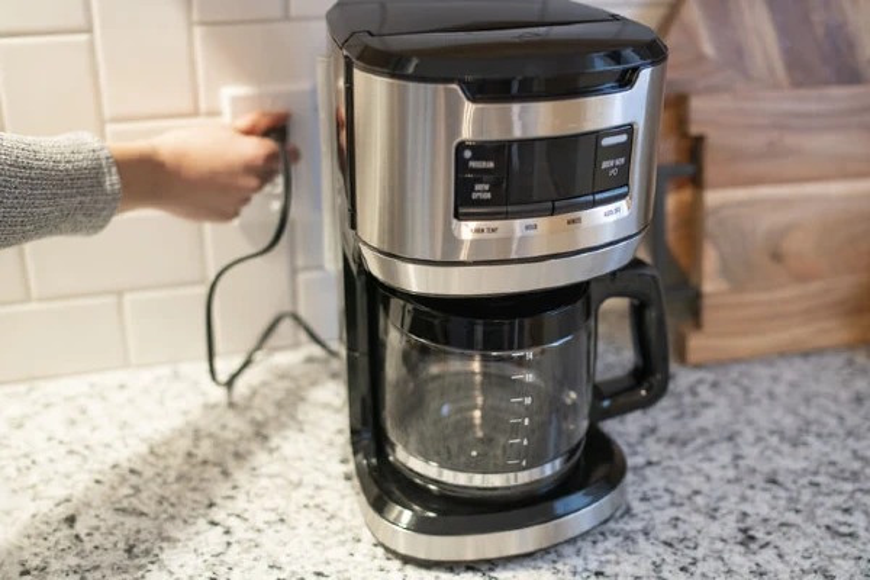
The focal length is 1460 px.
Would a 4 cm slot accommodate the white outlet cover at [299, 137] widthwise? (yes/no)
no

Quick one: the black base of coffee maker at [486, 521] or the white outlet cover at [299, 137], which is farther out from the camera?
the white outlet cover

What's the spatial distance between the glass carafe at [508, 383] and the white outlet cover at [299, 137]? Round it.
29 cm

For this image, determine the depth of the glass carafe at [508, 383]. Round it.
102 cm

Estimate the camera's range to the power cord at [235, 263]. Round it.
117 cm

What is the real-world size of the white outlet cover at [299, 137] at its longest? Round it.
12 cm

